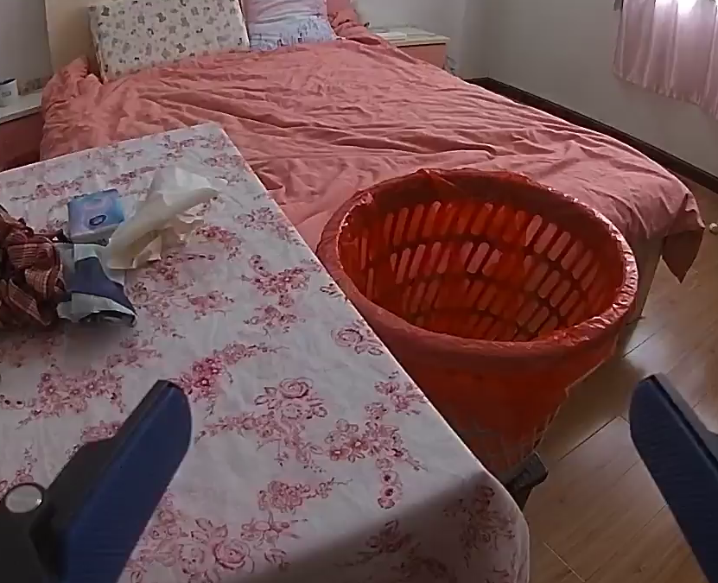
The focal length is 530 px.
For this image, is point (x=600, y=63) less than 40 inches away from the camera?
Answer:
No.
Please determine how far apart point (x=600, y=63) and point (x=250, y=399) are. [inches]
Answer:
It comes to 114.4 inches.
Depth to point (x=98, y=519), please. [inches]
Answer:
About 3.0 inches.
How far into the scene is point (x=342, y=432), counting from the camera, in inches?
Answer:
Looks like 11.2 inches.
how far apart point (x=595, y=465) and point (x=98, y=519)
[inches]
Answer:
The distance is about 47.0 inches.
Along the viewing direction, how far away is point (x=250, y=104), in inches?
Answer:
Depth: 60.9 inches.
Range to point (x=595, y=465), in inches?
Answer:
41.9 inches.
Tell me how far into the scene point (x=494, y=571) sits, measured from the camera. [inches]
Answer:
About 11.1 inches from the camera.
